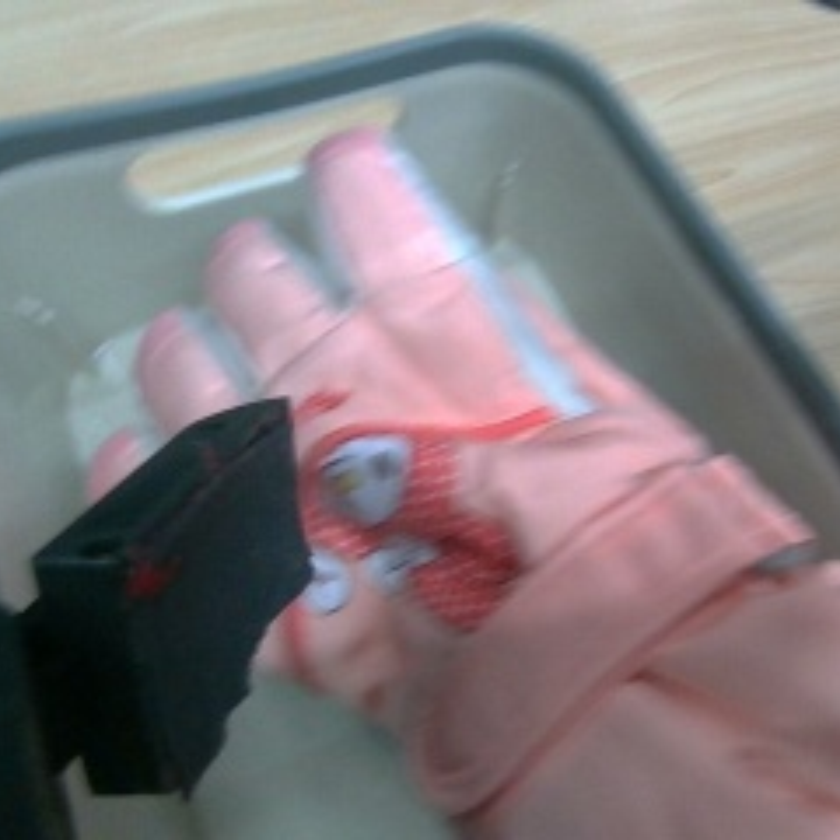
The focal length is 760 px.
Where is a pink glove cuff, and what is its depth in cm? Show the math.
Location: (670, 547)
Edges: (544, 569), (626, 673)
Span in the image = sqrt((626 - 544)^2 + (673 - 569)^2) = 132 px
Actual span ≈ 2.3 cm
Distance from the camera = focal length * actual span / span in the image = 760 * 2.3 / 132 = 13.2 cm
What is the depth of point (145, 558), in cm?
6.6
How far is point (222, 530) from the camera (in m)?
0.078
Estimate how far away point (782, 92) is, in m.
0.385
